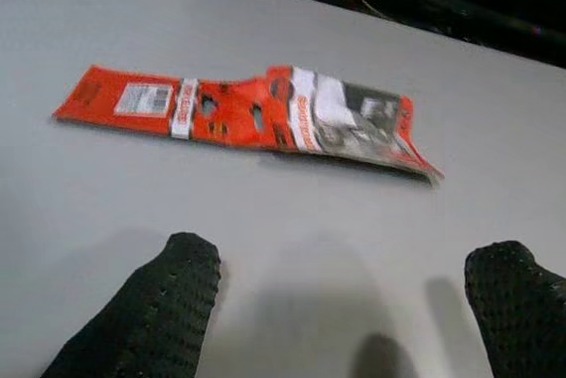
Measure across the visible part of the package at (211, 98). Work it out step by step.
Actual size ≈ 13.9 cm
Endpoints: (82, 78), (410, 130)
Size in the image = √((410 − 82)² + (130 − 78)²) = 332 px
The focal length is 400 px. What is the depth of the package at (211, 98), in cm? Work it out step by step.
Depth = focal length × actual size ÷ size in the image = 400 × 13.9 ÷ 332 = 16.7 cm
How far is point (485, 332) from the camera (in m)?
0.094
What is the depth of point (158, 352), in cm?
6.6
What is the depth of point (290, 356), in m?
0.102
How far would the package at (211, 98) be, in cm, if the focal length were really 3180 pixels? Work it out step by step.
Depth = focal length × actual size ÷ size in the image = 3180 × 13.9 ÷ 332 = 133.1 cm
